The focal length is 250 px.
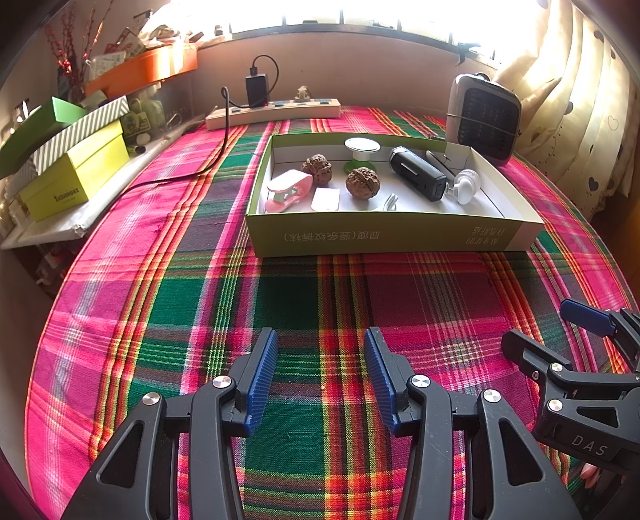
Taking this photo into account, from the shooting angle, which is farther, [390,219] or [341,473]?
[390,219]

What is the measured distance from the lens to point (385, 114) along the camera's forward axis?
0.43 metres

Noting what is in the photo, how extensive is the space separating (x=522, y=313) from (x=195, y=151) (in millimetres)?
427

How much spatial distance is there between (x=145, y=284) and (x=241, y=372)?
0.12 metres

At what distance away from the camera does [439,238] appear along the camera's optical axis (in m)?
0.15

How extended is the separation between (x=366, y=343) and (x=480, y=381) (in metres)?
0.07

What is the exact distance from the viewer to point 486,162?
20.9 centimetres

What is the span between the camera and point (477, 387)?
0.10 m

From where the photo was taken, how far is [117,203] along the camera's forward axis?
0.23m

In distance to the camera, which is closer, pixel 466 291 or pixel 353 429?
pixel 353 429

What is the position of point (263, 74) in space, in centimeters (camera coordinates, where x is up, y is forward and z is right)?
(36.7, 34.0, -10.5)

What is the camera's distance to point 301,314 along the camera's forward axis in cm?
13.7

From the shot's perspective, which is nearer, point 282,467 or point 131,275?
point 282,467

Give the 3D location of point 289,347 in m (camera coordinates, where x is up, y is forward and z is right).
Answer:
(-0.039, 0.124, -0.016)

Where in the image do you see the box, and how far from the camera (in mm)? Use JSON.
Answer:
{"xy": [384, 236], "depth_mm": 150}

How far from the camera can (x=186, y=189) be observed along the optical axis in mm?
228

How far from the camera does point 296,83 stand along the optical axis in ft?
1.54

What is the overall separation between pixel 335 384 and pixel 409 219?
10.1 cm
